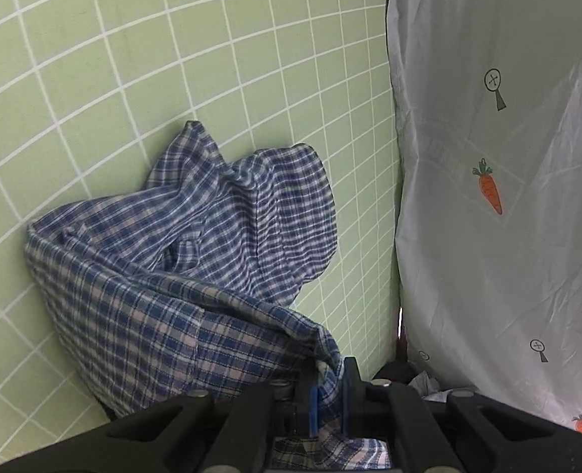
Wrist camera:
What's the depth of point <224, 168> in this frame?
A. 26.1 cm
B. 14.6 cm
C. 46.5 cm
A
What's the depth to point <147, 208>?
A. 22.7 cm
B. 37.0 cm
A
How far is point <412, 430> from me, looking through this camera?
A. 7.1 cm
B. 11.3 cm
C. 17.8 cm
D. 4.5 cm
A
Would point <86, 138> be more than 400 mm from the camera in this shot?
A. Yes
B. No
B
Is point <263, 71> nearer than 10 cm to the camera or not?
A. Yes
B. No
B
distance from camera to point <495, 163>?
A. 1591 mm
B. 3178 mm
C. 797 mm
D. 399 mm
D
